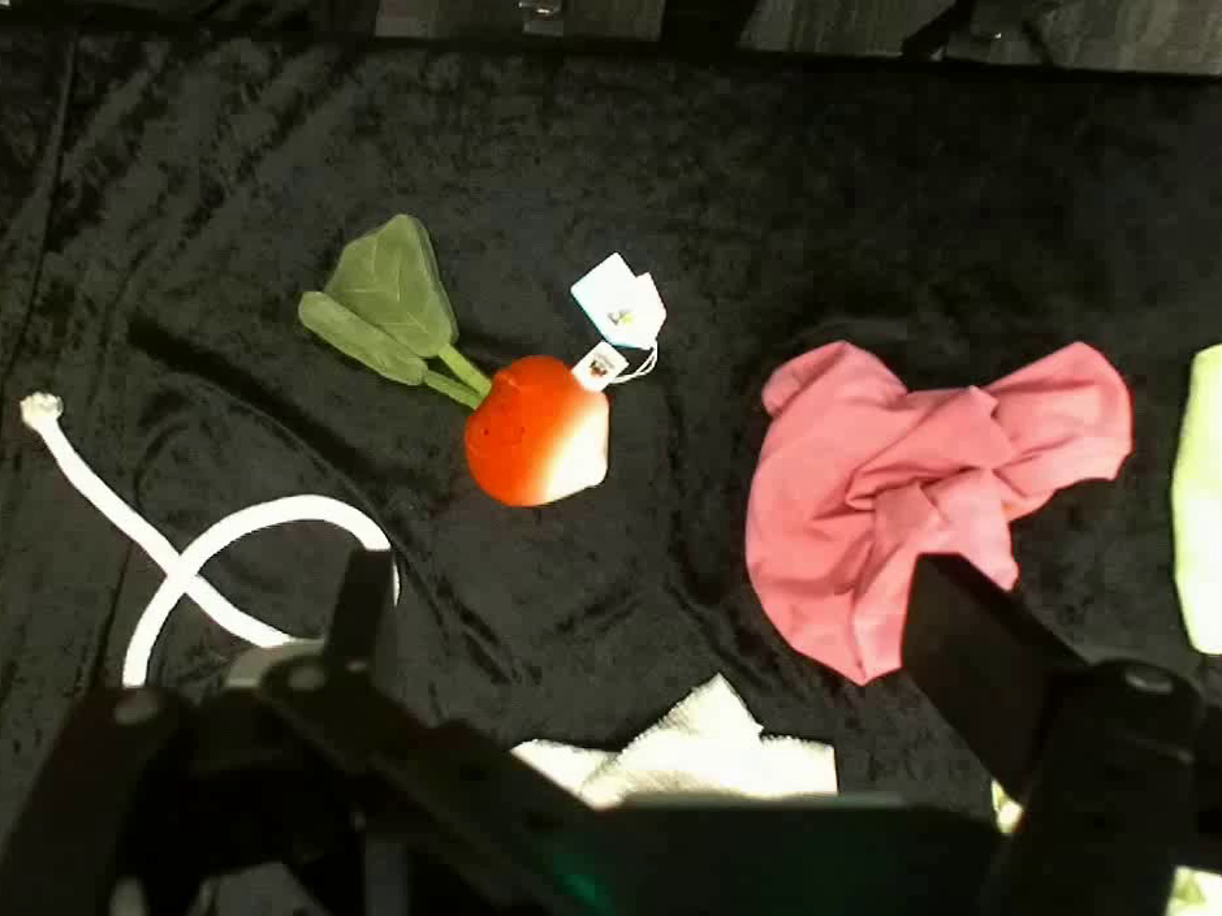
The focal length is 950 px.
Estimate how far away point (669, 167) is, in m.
0.52
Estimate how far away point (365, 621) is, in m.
0.13
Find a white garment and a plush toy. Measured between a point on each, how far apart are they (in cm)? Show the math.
White garment: at (704, 755), depth ≈ 55.2 cm
Plush toy: at (380, 312), depth ≈ 52.3 cm
Difference in the image plane ≈ 31.2 cm
Depth difference = 55.2 − 52.3 = 2.9 cm
Total distance = √(difference in the image plane² + depth difference²) = √(31.2² + 2.9²) = 31.3 cm
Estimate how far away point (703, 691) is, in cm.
57.1
